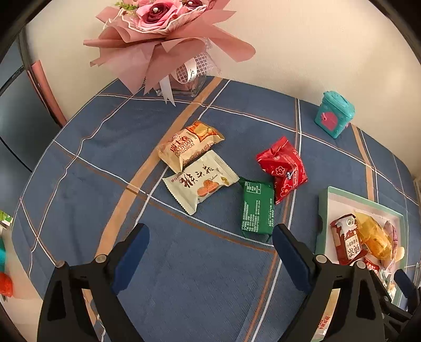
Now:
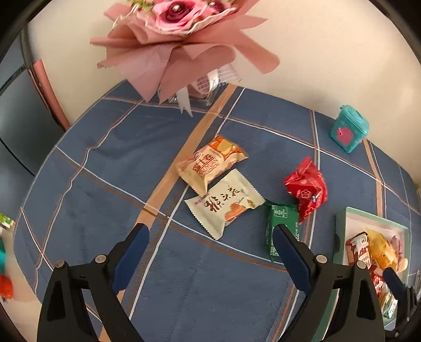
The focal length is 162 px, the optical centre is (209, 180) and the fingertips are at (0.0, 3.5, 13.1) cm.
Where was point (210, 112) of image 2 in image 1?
[194, 102]
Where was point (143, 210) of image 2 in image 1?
[127, 189]
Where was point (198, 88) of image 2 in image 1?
[179, 80]
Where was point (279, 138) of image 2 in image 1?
[258, 123]
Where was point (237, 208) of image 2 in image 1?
[210, 184]
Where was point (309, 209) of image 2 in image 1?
[284, 186]
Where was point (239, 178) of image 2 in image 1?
[214, 158]
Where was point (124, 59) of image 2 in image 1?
[111, 57]
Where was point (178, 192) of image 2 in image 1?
[158, 172]
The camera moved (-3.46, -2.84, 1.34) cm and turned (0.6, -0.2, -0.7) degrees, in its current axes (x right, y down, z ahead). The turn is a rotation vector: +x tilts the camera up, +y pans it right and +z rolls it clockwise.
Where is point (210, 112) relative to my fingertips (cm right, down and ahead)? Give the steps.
In image 1: (194, 102)
Lens distortion: too large to triangulate
Depth by eye ≈ 32.8 cm
Right of the camera ≈ 0.2 cm
Down from the camera ≈ -14.8 cm
From the fingertips = (right, down, depth) - fingertips = (0.2, -14.8, 32.8) - (0.0, 3.5, 13.1) = (0.2, -18.3, 19.7) cm
Between the fingers? no
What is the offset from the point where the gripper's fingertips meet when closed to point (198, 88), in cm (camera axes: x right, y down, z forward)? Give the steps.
In image 1: (179, 80)
Lens distortion: too large to triangulate
Depth by eye ≈ 22.7 cm
Right of the camera ≈ -1.8 cm
Down from the camera ≈ -14.6 cm
From the fingertips = (right, down, depth) - fingertips = (-1.8, -14.6, 22.7) - (0.0, 3.5, 13.1) = (-1.8, -18.1, 9.6) cm
Between the fingers? no
